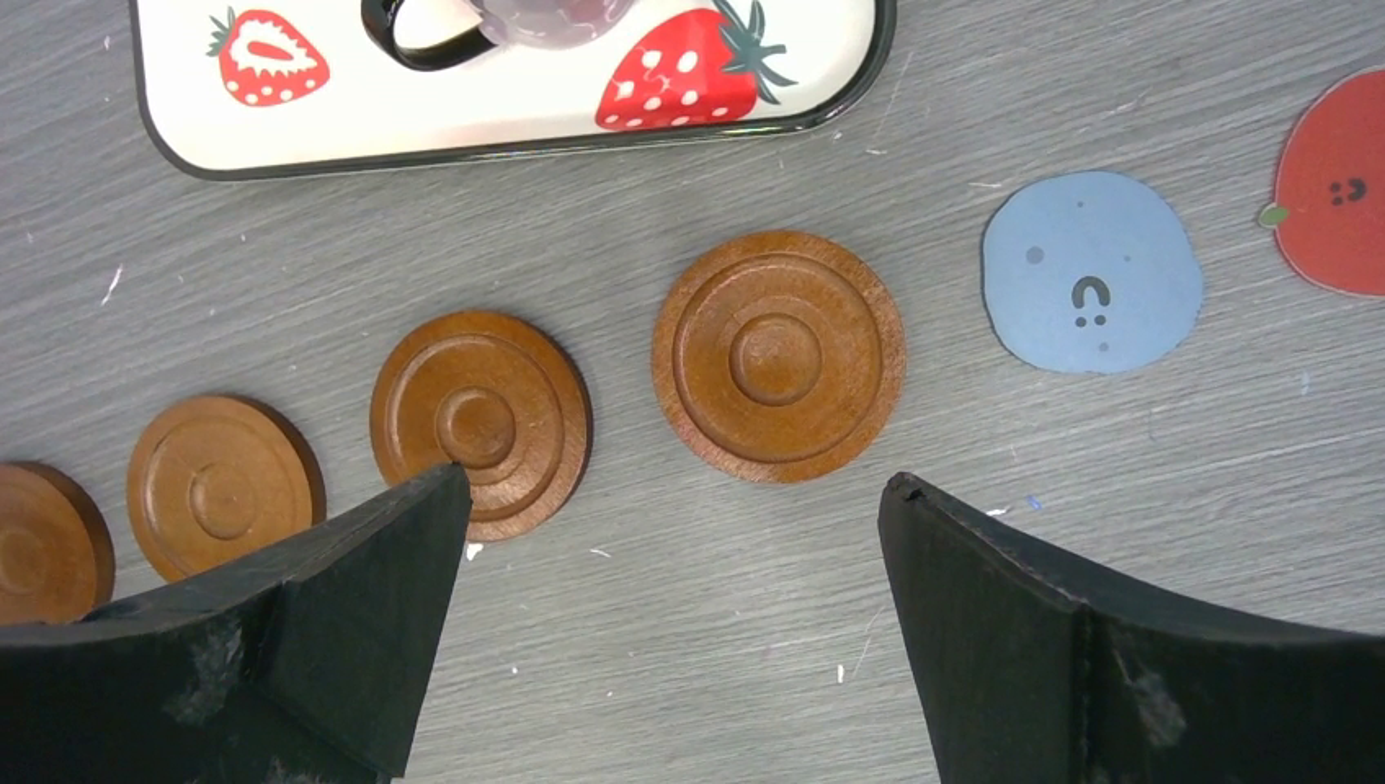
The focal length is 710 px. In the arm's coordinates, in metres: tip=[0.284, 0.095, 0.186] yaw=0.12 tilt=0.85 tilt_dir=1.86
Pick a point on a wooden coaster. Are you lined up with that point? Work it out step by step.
Wooden coaster: pixel (776, 330)
Where the gripper would land if lowered vertically: (744, 426)
Offset right in the picture ≈ 0.013 m
Offset up in the picture ≈ 0.042 m
Picture right, in the arm's axes = (cos(yaw), sin(yaw)) = (cos(0.12), sin(0.12)) = (0.993, 0.120)
Picture up, in the arm's axes = (-sin(yaw), cos(yaw)) = (-0.120, 0.993)
Move = offset right × picture right + offset up × picture up = 0.013 × (0.993, 0.120) + 0.042 × (-0.120, 0.993) = (0.008, 0.043) m
Goal = tip + move = (0.284, 0.095) + (0.008, 0.043) = (0.292, 0.138) m
Length of the move = √(0.008² + 0.043²) = 0.044 m
Lined up (within 0.02 m)? 0.044 ≥ 0.02, so no
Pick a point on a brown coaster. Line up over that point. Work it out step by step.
Brown coaster: pixel (477, 404)
Where the gripper would land if lowered vertically: (744, 426)
Offset right in the picture ≈ -0.127 m
Offset up in the picture ≈ 0.008 m
Picture right, in the arm's axes = (cos(yaw), sin(yaw)) = (cos(0.12), sin(0.12)) = (0.993, 0.120)
Picture up, in the arm's axes = (-sin(yaw), cos(yaw)) = (-0.120, 0.993)
Move = offset right × picture right + offset up × picture up = -0.127 × (0.993, 0.120) + 0.008 × (-0.120, 0.993) = (-0.127, -0.007) m
Goal = tip + move = (0.284, 0.095) + (-0.127, -0.007) = (0.157, 0.088) m
Length of the move = √((-0.127)² + (-0.007)²) = 0.127 m
Lined up to begin with (within 0.02 m)? 0.127 ≥ 0.02, so no
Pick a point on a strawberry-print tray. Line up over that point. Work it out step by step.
Strawberry-print tray: pixel (276, 98)
Where the gripper would land if lowered vertically: (744, 426)
Offset right in the picture ≈ -0.229 m
Offset up in the picture ≈ 0.158 m
Picture right, in the arm's axes = (cos(yaw), sin(yaw)) = (cos(0.12), sin(0.12)) = (0.993, 0.120)
Picture up, in the arm's axes = (-sin(yaw), cos(yaw)) = (-0.120, 0.993)
Move = offset right × picture right + offset up × picture up = -0.229 × (0.993, 0.120) + 0.158 × (-0.120, 0.993) = (-0.246, 0.129) m
Goal = tip + move = (0.284, 0.095) + (-0.246, 0.129) = (0.038, 0.224) m
Length of the move = √((-0.246)² + 0.129²) = 0.278 m
Lined up to begin with (within 0.02 m)? 0.278 ≥ 0.02, so no
